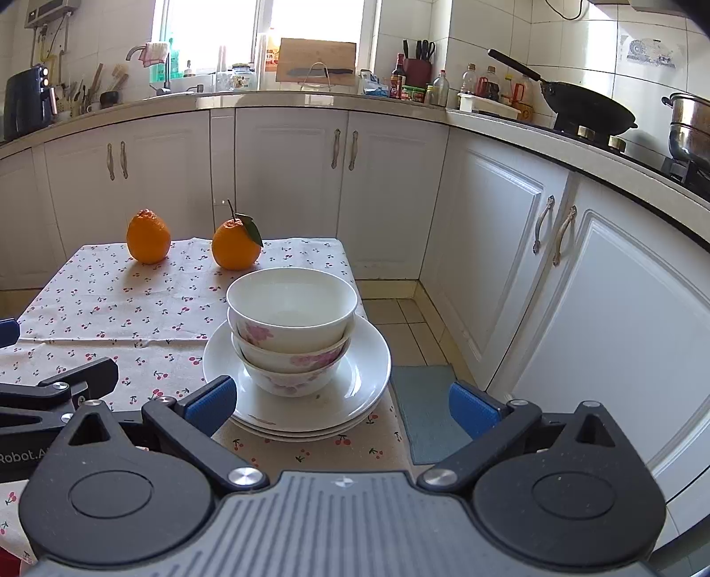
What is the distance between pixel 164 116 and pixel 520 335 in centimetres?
129.6

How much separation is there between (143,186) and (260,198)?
1.509 feet

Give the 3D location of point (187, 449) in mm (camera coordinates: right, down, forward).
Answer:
(-35, 32, 63)

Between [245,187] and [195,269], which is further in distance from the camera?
[245,187]

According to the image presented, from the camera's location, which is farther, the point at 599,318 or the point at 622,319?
the point at 599,318

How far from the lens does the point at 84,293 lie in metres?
0.42

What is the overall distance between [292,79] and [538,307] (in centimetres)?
132.2

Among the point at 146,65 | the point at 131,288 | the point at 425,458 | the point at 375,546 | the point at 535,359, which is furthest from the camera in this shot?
the point at 146,65

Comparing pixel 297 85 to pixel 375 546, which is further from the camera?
pixel 297 85

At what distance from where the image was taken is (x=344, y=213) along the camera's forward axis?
3.981ft

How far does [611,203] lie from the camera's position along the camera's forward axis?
45.5cm

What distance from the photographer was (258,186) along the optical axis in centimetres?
109.9

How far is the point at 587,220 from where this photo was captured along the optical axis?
0.53m

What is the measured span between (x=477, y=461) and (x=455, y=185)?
1160 mm

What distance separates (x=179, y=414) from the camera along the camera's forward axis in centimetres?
9.1

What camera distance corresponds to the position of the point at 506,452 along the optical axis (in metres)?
0.07

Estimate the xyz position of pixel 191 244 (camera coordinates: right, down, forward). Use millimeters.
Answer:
(-289, -115, 572)

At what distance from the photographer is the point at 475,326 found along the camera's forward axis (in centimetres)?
98.9

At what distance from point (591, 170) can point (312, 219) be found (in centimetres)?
95.9

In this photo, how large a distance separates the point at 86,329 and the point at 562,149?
2.925 ft

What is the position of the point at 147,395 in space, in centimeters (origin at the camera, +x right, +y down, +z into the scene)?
(-20.8, 9.5, 29.8)

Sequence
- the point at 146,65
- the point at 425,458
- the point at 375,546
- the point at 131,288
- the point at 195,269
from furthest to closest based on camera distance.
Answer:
1. the point at 146,65
2. the point at 425,458
3. the point at 195,269
4. the point at 131,288
5. the point at 375,546

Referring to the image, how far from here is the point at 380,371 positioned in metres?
0.31
